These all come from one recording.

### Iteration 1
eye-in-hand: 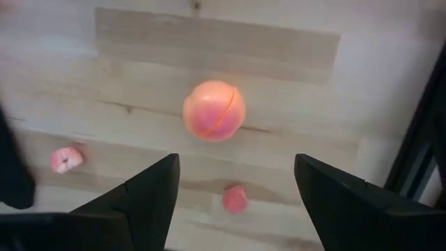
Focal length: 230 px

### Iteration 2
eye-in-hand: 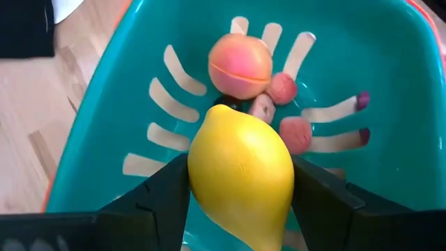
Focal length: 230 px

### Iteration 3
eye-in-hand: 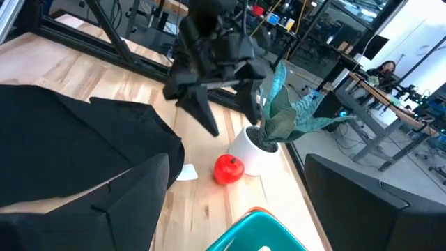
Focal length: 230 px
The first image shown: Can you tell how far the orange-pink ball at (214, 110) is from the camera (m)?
0.17 m or so.
